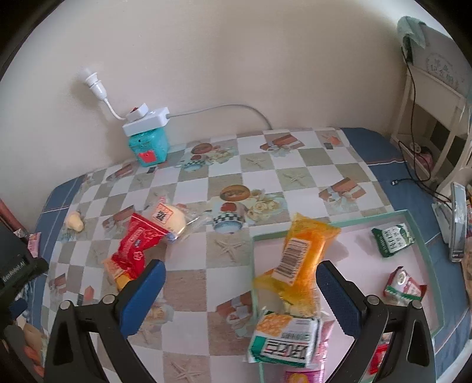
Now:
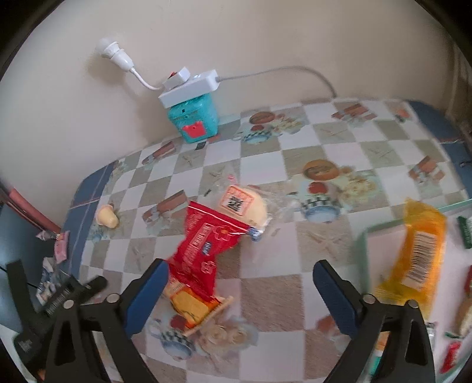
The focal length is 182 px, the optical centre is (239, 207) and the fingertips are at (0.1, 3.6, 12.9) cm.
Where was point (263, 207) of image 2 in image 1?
[180, 219]
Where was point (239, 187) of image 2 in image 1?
[166, 204]
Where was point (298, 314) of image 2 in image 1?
[202, 299]
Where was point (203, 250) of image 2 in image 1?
[135, 244]
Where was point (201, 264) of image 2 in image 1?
[133, 253]
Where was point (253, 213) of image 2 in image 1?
[171, 223]
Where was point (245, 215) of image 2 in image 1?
[166, 223]
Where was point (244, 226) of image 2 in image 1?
[164, 231]
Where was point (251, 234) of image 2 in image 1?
[168, 237]
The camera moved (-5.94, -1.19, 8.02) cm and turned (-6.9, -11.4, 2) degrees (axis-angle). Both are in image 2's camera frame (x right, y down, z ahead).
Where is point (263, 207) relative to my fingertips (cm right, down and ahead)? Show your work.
Match in image 1: (180, 219)
Lens distortion: small
Without the rotation = (180, 219) rotated by (6.9, 11.4, -2) degrees = (218, 198)
Disparity in x = 218 - 263 = -45 px
Pixels from centre = 218 - 239 = -21 px
Depth = (focal length * move right - pixels from centre * move ahead) / disparity = (182 * (-5.94) - (-21) * 8.02) / (-45) = (-1081.08 - (-168.42)) / (-45) = -912.66 / (-45) = 20.3 cm
Right of the camera = (x - centre x) * depth / focal length = (263 - 239) * 20.3 / 182 = 2.7 cm
Down from the camera = (y - centre y) * depth / focal length = (207 - 207) * 20.3 / 182 = 0.0 cm
From the fingertips = (right, down, depth) - fingertips = (2.7, 0.0, 20.3) - (0.1, 3.6, 12.9) = (2.6, -3.6, 7.4) cm
Would closing now pinch that exact spot? no
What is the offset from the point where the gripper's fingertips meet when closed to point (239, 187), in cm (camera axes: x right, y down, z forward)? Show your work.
Match in image 1: (166, 204)
Lens distortion: too large to triangulate
Depth ≈ 19.5 cm
Right of the camera = (x - centre x) * depth / focal length = (239 - 239) * 19.5 / 182 = 0.0 cm
Down from the camera = (y - centre y) * depth / focal length = (187 - 207) * 19.5 / 182 = -2.1 cm
From the fingertips = (right, down, depth) - fingertips = (0.0, -2.1, 19.5) - (0.1, 3.6, 12.9) = (-0.1, -5.7, 6.6) cm
Would closing now pinch that exact spot? no
